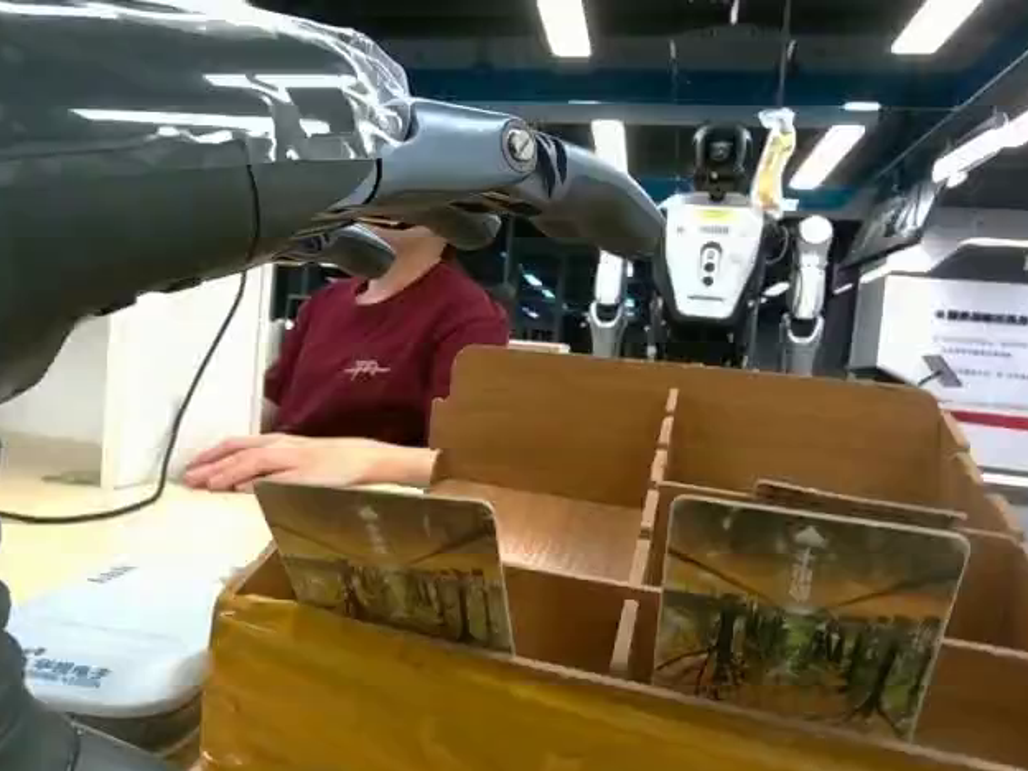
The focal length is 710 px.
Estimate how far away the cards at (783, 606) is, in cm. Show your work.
Actual size ≈ 5.7 cm
Endpoints: (661, 582), (941, 638)
Apparent size = sqrt((941 - 661)^2 + (638 - 582)^2) = 286 px
Depth = focal length * actual size / apparent size = 710 * 5.7 / 286 = 14.2 cm
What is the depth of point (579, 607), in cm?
18.5
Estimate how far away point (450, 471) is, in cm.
32.1
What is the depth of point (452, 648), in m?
0.16
